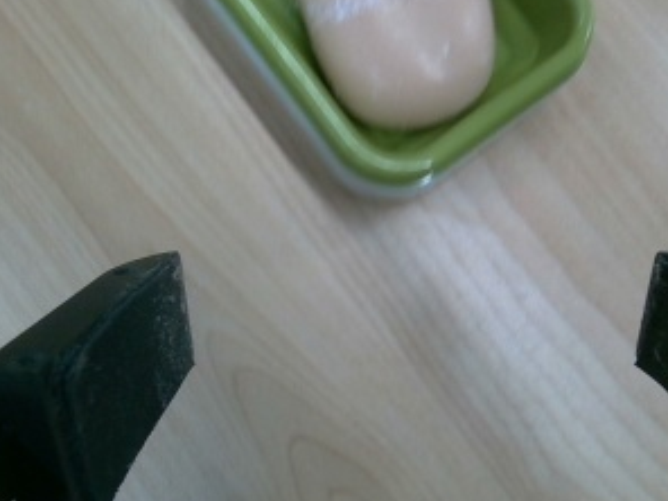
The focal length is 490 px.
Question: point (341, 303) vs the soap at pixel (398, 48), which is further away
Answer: point (341, 303)

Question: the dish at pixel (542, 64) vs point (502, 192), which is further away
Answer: point (502, 192)

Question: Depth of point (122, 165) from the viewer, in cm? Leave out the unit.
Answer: 17.4

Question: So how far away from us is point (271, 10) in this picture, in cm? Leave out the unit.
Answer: 17.0

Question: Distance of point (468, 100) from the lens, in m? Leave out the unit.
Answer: 0.149

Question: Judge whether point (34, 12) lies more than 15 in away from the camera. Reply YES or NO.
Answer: NO.

